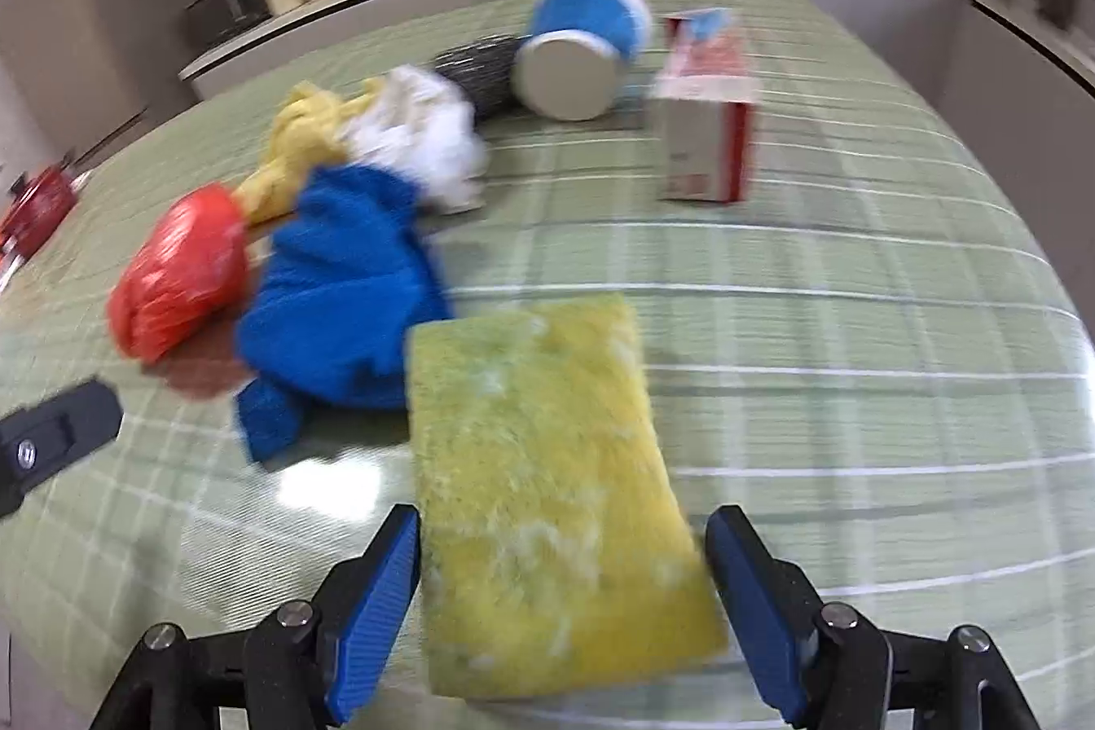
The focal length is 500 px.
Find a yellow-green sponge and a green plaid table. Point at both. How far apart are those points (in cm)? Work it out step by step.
Yellow-green sponge: at (551, 496), depth ~ 10.9 cm
Green plaid table: at (883, 392), depth ~ 12.9 cm
Difference in the image plane ~ 10.1 cm
Depth difference = 12.9 - 10.9 = 2.0 cm
Distance = sqrt(difference in the image plane**2 + depth difference**2) = sqrt(10.1**2 + 2.0**2) = 10.3 cm
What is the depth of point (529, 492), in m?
0.110
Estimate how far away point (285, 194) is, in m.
0.216
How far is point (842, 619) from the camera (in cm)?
6.8
